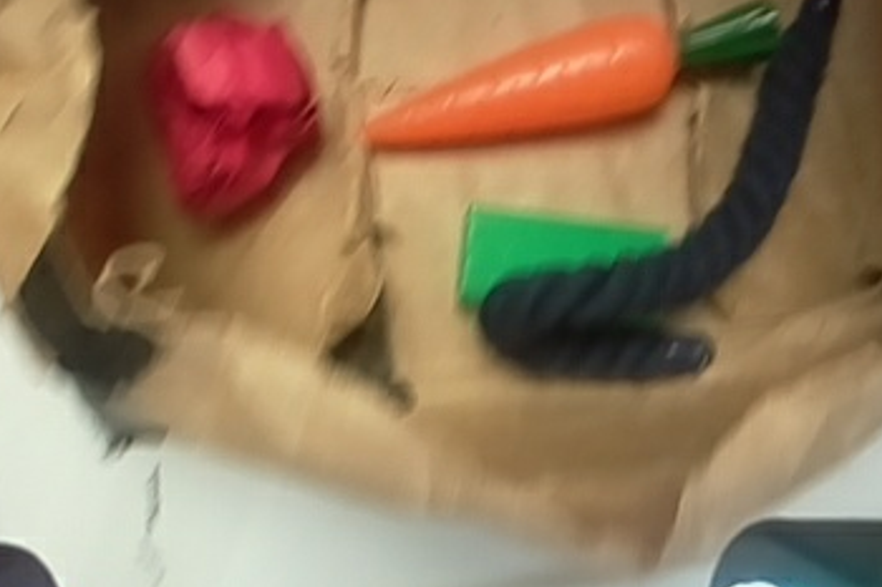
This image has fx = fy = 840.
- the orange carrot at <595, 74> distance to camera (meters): 0.249
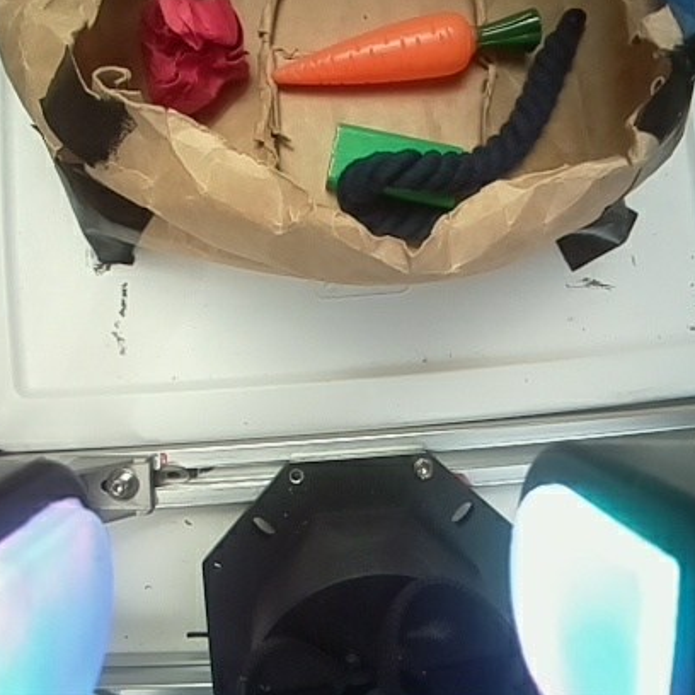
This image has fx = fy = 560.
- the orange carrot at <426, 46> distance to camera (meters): 0.263
